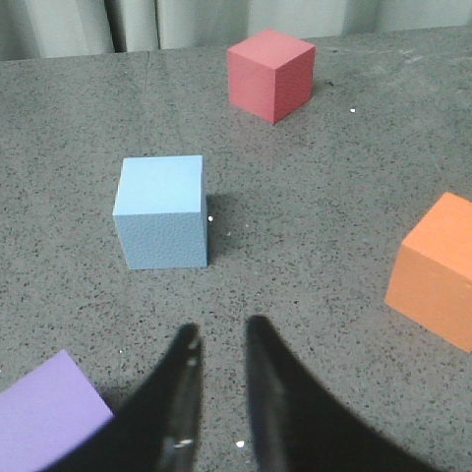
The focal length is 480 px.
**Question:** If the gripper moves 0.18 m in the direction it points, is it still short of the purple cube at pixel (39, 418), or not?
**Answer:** No.

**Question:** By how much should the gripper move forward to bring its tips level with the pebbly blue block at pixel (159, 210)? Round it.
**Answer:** About 0.21 m.

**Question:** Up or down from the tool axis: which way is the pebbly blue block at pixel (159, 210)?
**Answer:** Down.

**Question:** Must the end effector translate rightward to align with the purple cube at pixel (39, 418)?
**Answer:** No.

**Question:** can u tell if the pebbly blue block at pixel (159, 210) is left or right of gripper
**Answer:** Left.

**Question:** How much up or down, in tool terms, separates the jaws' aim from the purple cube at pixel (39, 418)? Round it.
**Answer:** Down: 0.10 m.

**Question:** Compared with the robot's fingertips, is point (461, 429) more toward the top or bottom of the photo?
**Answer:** Bottom.

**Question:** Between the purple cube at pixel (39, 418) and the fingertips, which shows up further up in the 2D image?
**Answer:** The fingertips.

